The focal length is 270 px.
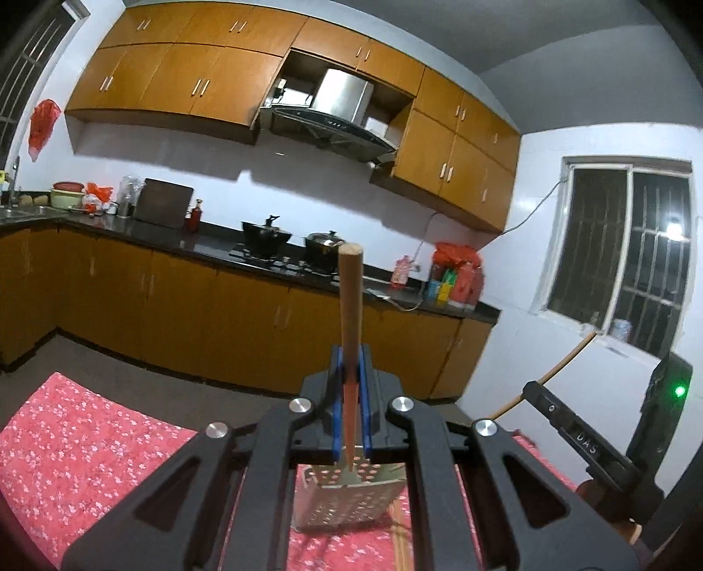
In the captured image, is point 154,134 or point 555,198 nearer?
point 154,134

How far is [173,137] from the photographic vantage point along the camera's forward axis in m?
1.408

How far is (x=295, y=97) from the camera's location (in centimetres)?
158.5

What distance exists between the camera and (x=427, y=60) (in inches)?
56.06

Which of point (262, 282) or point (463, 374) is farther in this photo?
point (463, 374)

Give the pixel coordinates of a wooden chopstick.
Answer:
[350,307]

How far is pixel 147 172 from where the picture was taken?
1.402 metres

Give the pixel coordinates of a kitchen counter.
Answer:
[211, 239]

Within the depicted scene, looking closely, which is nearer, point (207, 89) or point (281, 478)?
point (281, 478)

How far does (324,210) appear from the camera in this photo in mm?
1882

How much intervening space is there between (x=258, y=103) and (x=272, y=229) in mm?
772

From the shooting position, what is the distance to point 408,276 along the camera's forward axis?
2214mm

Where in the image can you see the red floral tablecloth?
(88,447)

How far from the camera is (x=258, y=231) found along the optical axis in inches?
55.54

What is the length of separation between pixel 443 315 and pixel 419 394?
2.034 ft

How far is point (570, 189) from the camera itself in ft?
4.783

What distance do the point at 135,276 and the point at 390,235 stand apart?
5.872ft

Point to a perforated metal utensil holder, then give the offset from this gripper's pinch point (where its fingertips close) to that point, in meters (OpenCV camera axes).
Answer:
(351,496), offset (0.002, 0.211, 0.116)

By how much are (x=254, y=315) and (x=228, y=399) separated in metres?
0.525

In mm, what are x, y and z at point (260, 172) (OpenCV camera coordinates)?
(-623, -789, 1685)

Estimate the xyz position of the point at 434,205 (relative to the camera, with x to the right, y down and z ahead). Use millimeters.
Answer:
(659, -639, 1989)
